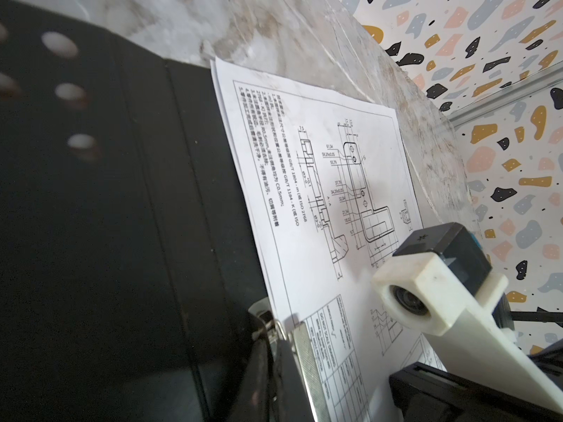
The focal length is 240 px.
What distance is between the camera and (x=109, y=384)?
61 millimetres

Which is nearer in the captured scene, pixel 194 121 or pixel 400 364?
pixel 194 121

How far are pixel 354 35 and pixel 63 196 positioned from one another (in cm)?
29.6

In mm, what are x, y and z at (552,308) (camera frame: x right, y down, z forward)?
(582, 196, 521)

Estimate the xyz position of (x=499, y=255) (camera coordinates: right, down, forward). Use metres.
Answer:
(0.519, 0.101, 0.580)

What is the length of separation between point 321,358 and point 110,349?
0.09 meters

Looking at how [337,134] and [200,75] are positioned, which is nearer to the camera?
[200,75]

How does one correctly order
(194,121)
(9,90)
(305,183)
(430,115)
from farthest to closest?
(430,115), (305,183), (194,121), (9,90)

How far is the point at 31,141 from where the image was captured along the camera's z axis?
6.2 cm

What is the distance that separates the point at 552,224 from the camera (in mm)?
526

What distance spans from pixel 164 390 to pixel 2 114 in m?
0.08

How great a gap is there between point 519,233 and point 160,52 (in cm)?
75.9

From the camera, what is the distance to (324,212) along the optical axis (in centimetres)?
14.8

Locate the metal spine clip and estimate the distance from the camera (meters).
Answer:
[300,346], 0.109 meters

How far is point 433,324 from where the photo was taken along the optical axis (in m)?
0.11

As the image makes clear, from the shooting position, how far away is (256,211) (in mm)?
111

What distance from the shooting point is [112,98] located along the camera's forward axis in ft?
0.26

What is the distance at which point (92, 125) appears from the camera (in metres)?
0.07
